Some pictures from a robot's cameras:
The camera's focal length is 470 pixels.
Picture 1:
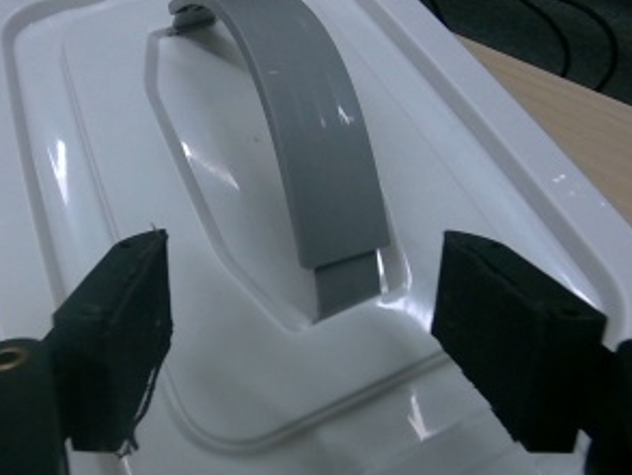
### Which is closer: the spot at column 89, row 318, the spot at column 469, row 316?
the spot at column 89, row 318

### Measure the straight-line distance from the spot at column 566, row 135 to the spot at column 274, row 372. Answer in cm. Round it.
27 cm

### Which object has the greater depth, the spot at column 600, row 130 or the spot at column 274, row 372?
the spot at column 600, row 130

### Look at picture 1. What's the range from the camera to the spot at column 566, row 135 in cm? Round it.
34 cm

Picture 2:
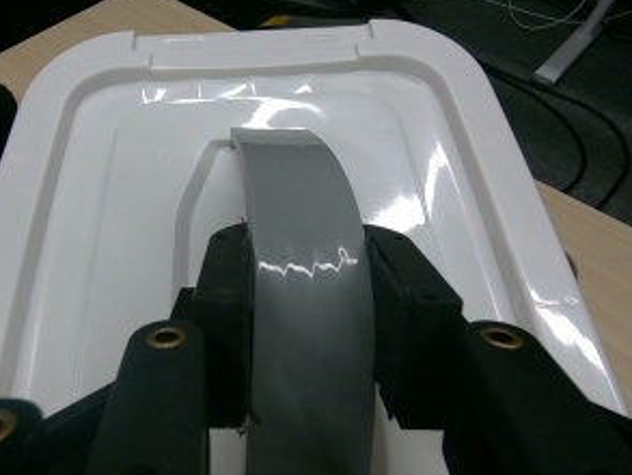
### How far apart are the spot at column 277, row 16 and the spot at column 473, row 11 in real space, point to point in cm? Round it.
75 cm

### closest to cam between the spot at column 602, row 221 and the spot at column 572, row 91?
the spot at column 602, row 221

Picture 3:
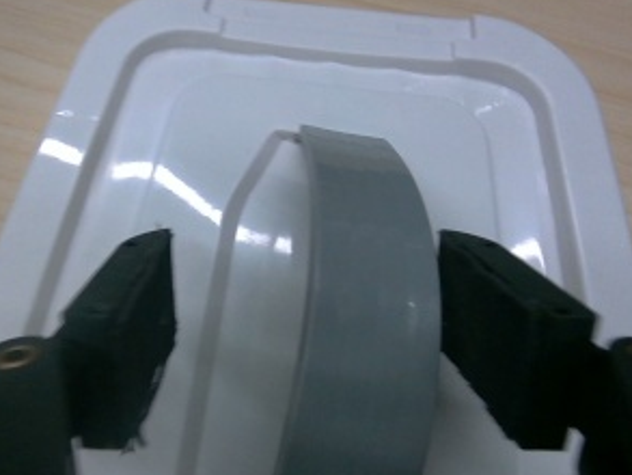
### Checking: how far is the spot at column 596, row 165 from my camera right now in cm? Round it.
15 cm

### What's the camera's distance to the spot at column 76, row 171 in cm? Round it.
14 cm

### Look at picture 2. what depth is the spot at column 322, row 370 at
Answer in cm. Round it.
8 cm

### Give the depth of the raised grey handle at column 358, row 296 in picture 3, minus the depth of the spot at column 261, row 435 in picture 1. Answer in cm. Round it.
-10 cm

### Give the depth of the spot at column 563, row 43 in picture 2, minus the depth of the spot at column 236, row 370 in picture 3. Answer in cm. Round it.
159 cm

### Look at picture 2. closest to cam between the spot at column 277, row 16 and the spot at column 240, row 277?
the spot at column 240, row 277

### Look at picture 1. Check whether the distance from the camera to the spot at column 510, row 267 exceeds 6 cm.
yes

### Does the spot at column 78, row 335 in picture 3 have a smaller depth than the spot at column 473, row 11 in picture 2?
yes

